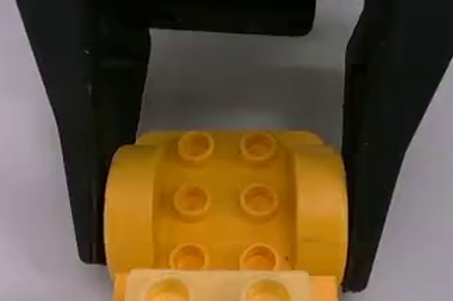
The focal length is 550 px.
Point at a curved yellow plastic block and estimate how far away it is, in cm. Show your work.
Position in the image: (197, 200)
Edge pixels: (105, 201), (346, 205)
Apparent span = √((346 − 105)² + (205 − 201)²) = 241 px
Physical span ≈ 5.4 cm
Depth = focal length × physical span / apparent span = 550 × 5.4 / 241 = 12.3 cm
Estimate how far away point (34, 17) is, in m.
0.116
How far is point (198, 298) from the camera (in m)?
0.092
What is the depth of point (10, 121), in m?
0.177
